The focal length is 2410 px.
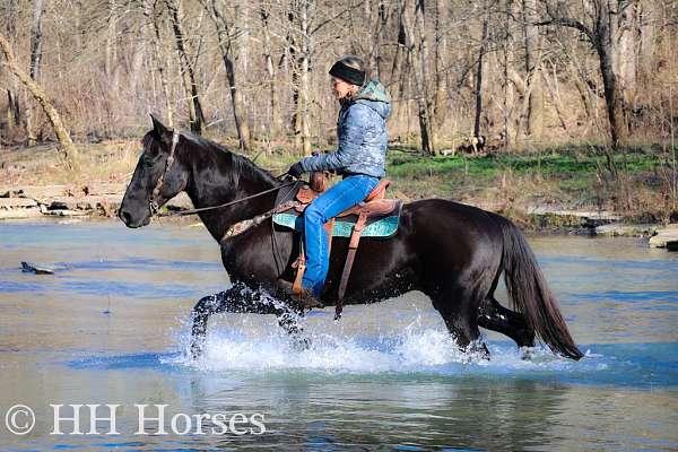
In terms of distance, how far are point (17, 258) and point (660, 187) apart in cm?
1273

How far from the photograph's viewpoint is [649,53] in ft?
224

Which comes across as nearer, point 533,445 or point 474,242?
point 533,445

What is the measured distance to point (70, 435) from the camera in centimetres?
1542

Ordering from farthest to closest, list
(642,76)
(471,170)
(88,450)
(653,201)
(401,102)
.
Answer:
1. (401,102)
2. (642,76)
3. (471,170)
4. (653,201)
5. (88,450)

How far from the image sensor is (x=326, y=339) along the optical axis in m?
22.4

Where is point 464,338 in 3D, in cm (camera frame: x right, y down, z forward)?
(99, 89, 1898)

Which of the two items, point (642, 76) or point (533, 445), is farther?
point (642, 76)

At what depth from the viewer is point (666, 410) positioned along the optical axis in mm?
16828

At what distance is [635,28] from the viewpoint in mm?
69560

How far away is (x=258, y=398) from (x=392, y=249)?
2.11 m

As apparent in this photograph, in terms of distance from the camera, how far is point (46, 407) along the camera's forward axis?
1695cm

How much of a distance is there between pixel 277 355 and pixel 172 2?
54.1m

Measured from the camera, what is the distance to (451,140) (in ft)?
230

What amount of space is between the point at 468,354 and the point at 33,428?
4.59 meters

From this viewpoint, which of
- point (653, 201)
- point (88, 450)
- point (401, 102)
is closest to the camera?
point (88, 450)

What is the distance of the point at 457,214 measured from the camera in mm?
19121

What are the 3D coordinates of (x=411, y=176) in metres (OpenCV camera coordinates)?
(1.59, -1.07, 52.64)

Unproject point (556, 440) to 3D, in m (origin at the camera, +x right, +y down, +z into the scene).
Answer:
(1.37, 1.35, 15.21)

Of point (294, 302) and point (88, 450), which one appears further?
point (294, 302)

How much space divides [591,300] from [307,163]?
30.5 feet

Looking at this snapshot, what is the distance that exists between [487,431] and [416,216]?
3828mm

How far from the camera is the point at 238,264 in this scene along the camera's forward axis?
64.0ft
